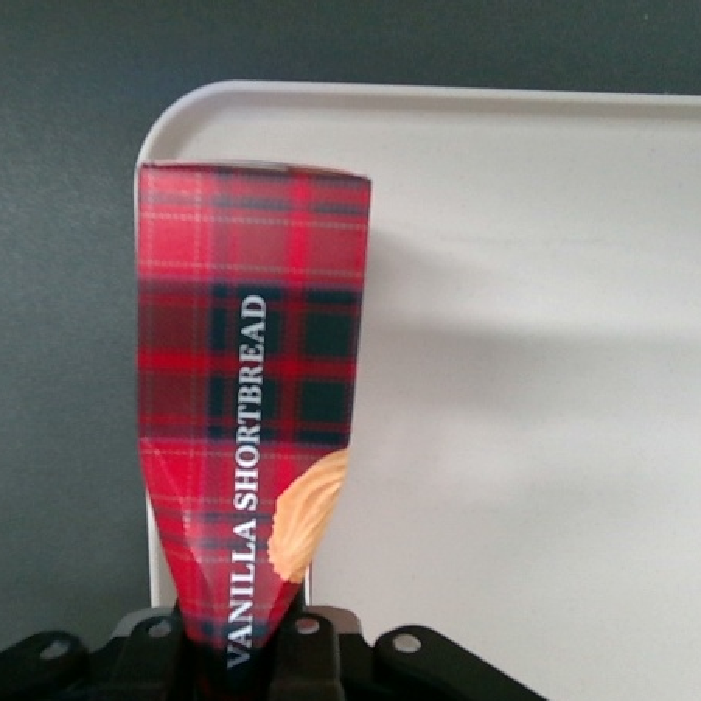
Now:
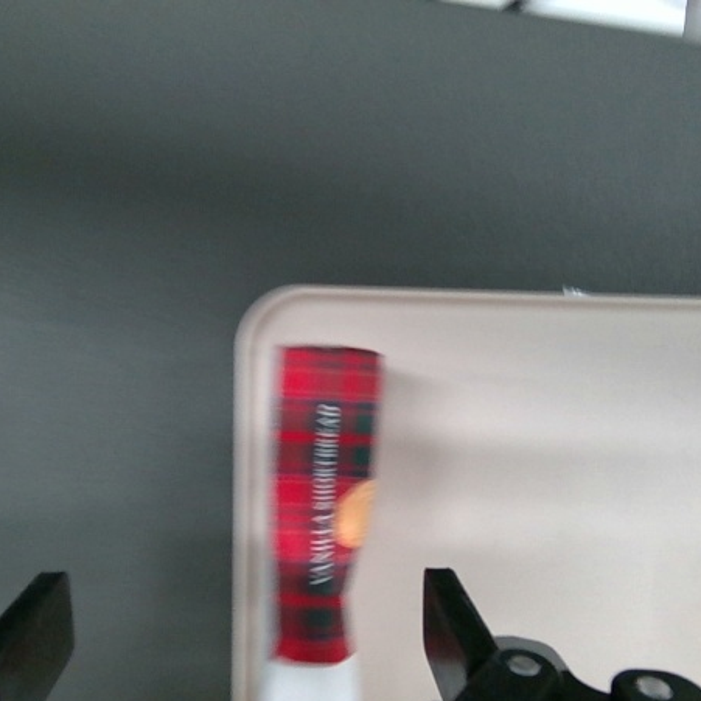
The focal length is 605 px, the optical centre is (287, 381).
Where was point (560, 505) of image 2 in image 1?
[631, 430]
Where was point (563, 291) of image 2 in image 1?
[663, 92]
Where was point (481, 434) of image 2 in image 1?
[519, 324]
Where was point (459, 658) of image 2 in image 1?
on the gripper
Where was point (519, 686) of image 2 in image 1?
on the gripper
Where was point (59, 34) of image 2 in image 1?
out of view
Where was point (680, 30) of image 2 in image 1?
out of view
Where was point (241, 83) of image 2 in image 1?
out of view
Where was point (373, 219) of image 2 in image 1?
out of view
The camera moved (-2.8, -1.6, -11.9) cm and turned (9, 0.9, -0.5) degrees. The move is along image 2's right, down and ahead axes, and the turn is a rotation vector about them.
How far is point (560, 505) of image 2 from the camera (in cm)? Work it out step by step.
In image 1: (631, 430)
Lens distortion: small
Without the rotation = (631, 430) rotated by (-9, -0.9, 0.5) degrees = (626, 530)
Disparity in x = 626 − 560 = 66 px
Pixels from centre = 626 − 287 = 339 px
Depth = (focal length × move right − pixels from centre × move ahead) ÷ disparity = (605 × (-2.8) − 339 × (-11.9)) ÷ 66 = (-1694 − (-4034.1)) ÷ 66 = 2340.1 ÷ 66 = 35.5 cm
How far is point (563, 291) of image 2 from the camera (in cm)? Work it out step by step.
In image 1: (663, 92)
Lens distortion: small
Without the rotation = (663, 92) rotated by (-9, -0.9, 0.5) degrees = (631, 206)
Disparity in y = 206 − 291 = -85 px
Pixels from centre = 206 − 381 = -175 px
Depth = (focal length × move down − pixels from centre × move ahead) ÷ disparity = (605 × (-1.6) − (-175) × (-11.9)) ÷ (-85) = (-968 − 2082.5) ÷ (-85) = -3050.5 ÷ (-85) = 35.9 cm
